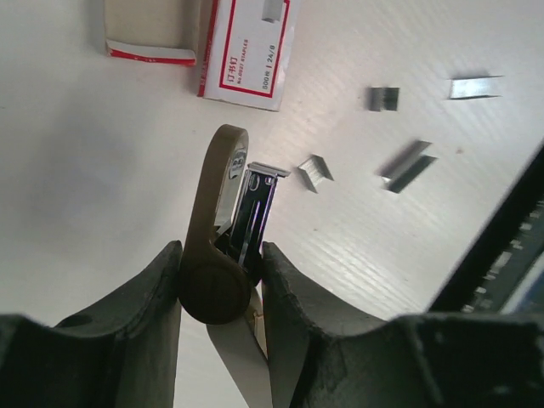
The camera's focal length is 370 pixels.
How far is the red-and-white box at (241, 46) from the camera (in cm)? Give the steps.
True size ≈ 3.9 cm
Edges: (207, 40), (289, 56)
Apparent size = √((289 - 207)² + (56 - 40)²) = 84 px
Distance = focal length · true size / apparent size = 370 · 3.9 / 84 = 17.2 cm
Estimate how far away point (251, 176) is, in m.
0.12
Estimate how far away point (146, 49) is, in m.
0.15
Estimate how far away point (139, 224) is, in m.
0.18
